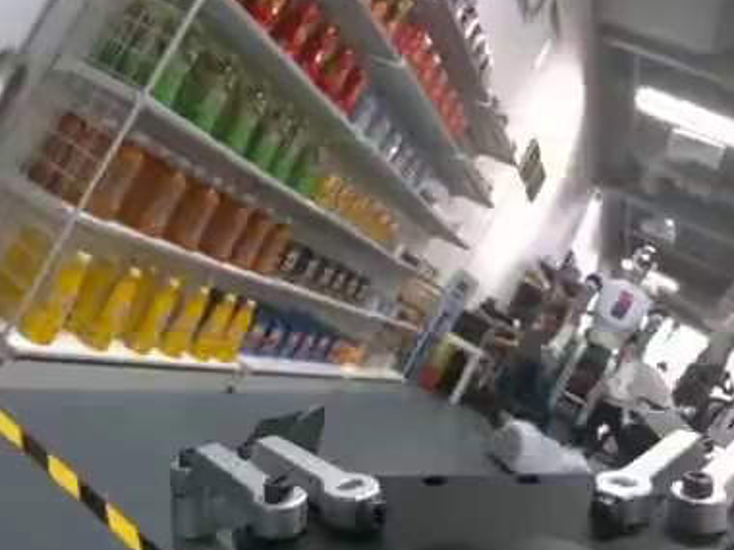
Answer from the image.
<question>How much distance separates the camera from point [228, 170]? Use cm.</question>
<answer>Approx. 200.4 centimeters</answer>
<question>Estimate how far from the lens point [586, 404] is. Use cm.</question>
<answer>Approx. 369.8 centimeters</answer>
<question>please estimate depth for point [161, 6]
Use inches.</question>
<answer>Approx. 61.2 inches</answer>
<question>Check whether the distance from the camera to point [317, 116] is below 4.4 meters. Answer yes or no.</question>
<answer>Yes</answer>
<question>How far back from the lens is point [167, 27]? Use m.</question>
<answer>Approx. 1.543 meters</answer>
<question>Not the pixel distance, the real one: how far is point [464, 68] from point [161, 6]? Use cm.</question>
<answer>Approx. 169.4 centimeters</answer>
